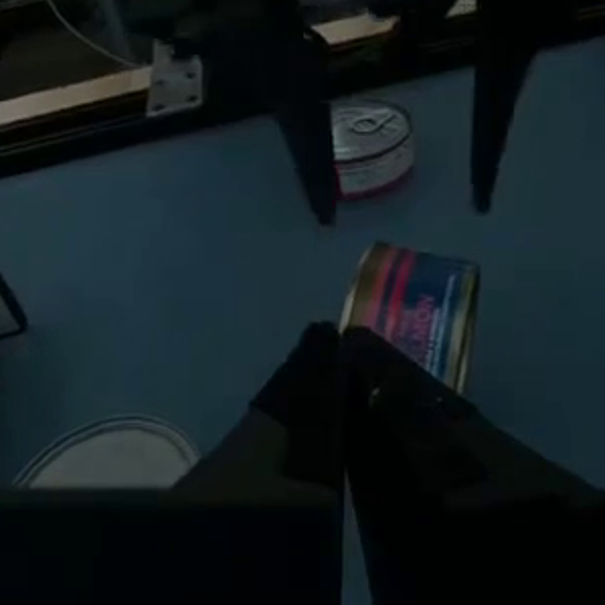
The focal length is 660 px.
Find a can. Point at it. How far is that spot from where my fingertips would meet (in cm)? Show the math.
Where the fingertips would meet: pixel (352, 361), depth ≈ 11.0 cm
Can: pixel (411, 300), depth ≈ 23.6 cm
Ahead = object depth - fingertip depth = 23.6 - 11.0 = 12.6 cm
Right of the fingertips ≈ 3.3 cm
Down from the fingertips ≈ 0.0 cm
Straight-line distance = √(ahead² + right² + down²) = √(12.6² + 3.3² + 0.0²) = 13.0 cm
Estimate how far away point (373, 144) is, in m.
0.434
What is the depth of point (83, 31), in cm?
329.9
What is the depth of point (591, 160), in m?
0.426
